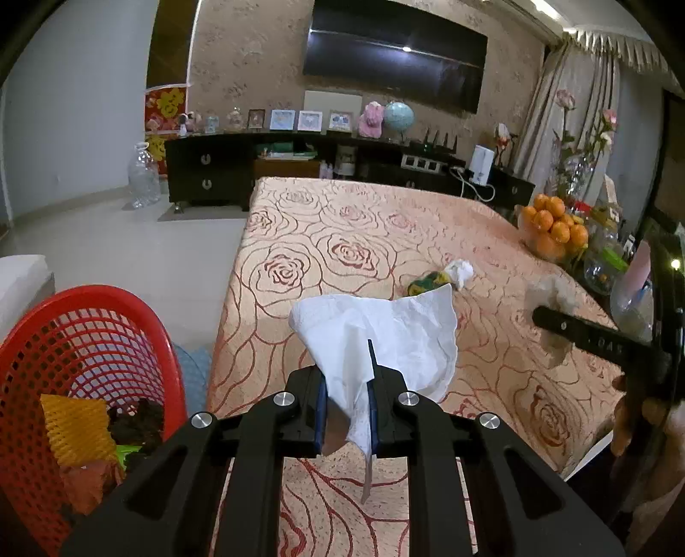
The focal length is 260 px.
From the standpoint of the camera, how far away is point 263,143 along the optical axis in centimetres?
120.2

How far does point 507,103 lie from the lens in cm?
142.8

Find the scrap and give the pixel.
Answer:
(424, 281)

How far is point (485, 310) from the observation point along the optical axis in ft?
0.978

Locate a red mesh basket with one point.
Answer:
(86,343)

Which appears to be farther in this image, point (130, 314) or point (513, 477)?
point (130, 314)

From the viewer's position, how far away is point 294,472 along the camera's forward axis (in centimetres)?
13.5

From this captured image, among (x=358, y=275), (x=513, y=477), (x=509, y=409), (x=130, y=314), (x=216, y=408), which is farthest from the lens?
(x=358, y=275)

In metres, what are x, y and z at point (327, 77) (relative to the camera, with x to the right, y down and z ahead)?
(-0.096, -1.294, 1.282)

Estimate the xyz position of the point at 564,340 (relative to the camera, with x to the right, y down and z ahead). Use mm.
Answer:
(190, 47, 165)

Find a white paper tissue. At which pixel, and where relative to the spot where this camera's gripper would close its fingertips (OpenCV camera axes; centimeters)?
[385, 334], offset (2.2, -1.0, 0.0)

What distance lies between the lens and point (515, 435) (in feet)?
0.177

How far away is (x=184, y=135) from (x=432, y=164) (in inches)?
54.10

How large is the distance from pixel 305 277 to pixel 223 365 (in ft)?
0.463

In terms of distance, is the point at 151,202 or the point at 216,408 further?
the point at 151,202

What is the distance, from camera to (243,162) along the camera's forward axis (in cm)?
118.6

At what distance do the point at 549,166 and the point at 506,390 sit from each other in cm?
207.2

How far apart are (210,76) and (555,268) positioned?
194.5 centimetres

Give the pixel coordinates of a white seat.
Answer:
[22, 283]

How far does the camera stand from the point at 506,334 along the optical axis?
10.47 inches

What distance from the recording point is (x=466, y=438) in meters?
0.062

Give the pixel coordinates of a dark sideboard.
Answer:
(300, 172)
